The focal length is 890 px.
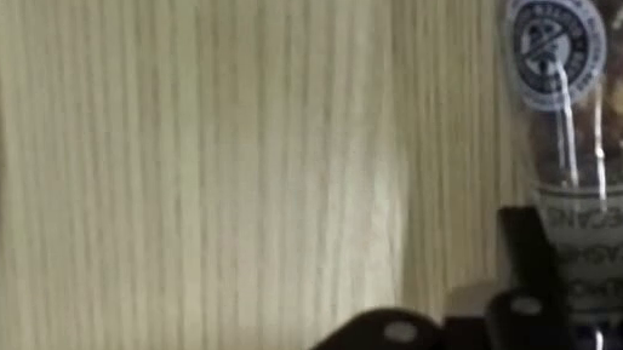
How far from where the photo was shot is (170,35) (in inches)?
7.67

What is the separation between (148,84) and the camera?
198 millimetres

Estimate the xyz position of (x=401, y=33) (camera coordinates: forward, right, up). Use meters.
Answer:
(0.198, 0.020, 0.032)

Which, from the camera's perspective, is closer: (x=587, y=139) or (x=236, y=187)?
(x=587, y=139)

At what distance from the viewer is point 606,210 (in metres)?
0.15

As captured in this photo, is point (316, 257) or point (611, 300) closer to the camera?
point (611, 300)

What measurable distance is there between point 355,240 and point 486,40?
0.185 ft

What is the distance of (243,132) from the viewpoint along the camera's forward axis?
7.97 inches

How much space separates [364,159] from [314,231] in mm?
21

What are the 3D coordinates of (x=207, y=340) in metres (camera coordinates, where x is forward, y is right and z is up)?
(0.218, -0.024, -0.040)

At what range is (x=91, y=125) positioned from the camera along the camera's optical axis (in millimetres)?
200

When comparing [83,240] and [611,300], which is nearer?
[611,300]

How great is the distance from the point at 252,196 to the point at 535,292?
0.302 feet

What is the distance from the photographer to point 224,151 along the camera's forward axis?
20.4 centimetres

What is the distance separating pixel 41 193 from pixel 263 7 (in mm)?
64

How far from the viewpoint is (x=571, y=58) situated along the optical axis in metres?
0.14

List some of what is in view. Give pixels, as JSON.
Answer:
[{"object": "clear-wrapped nut bar", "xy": [596, 47]}]

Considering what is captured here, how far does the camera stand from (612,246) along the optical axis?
146 mm
